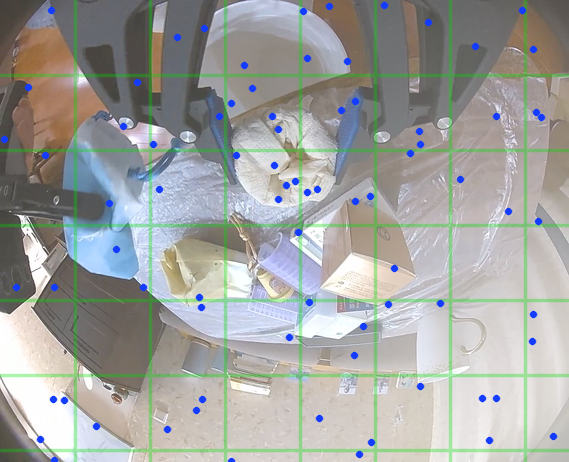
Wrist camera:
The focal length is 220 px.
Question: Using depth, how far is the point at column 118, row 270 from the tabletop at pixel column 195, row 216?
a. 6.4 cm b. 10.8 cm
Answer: b. 10.8 cm

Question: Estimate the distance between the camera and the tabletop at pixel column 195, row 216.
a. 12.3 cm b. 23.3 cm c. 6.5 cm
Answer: b. 23.3 cm

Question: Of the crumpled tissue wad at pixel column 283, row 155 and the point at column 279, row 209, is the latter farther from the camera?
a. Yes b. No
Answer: a. Yes

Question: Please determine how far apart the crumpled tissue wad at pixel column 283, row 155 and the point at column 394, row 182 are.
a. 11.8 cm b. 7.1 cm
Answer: a. 11.8 cm

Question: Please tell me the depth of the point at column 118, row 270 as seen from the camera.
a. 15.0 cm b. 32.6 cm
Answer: a. 15.0 cm

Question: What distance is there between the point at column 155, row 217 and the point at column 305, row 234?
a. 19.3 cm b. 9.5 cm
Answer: a. 19.3 cm

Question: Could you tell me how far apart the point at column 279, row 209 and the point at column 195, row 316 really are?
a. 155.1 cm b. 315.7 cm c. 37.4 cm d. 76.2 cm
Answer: c. 37.4 cm

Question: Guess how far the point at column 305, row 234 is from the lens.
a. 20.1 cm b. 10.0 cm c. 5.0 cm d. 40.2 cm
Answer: a. 20.1 cm

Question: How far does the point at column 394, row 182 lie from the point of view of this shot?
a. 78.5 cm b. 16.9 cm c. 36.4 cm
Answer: b. 16.9 cm

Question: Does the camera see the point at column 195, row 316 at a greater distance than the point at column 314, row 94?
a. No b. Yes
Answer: b. Yes

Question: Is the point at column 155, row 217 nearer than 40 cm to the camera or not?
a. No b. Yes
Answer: b. Yes

